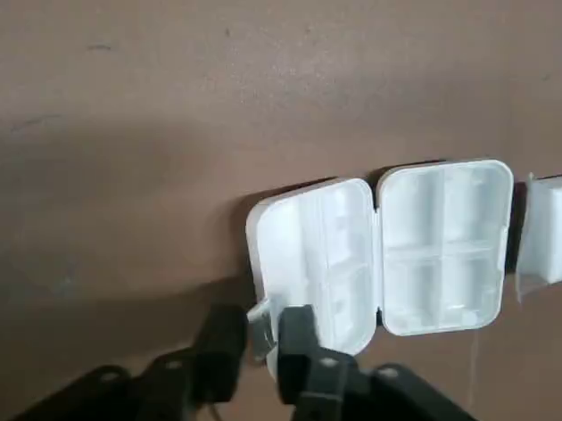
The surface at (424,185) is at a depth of 20 centimeters.
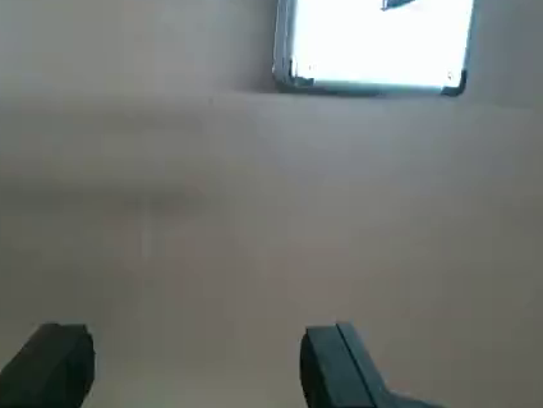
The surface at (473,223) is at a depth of 64 centimeters.
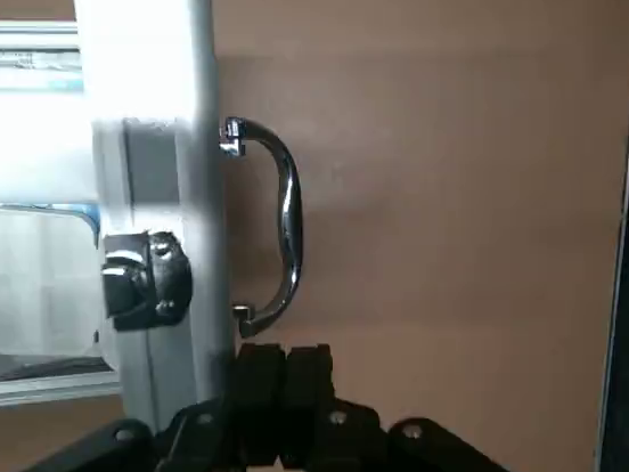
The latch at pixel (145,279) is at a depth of 14 centimeters.
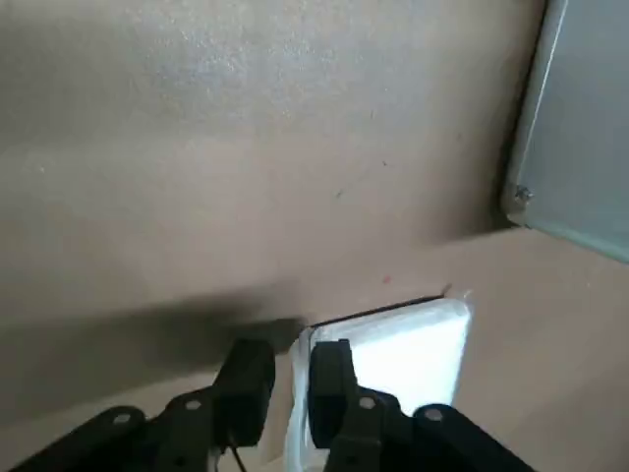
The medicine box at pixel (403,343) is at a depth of 20 centimeters.
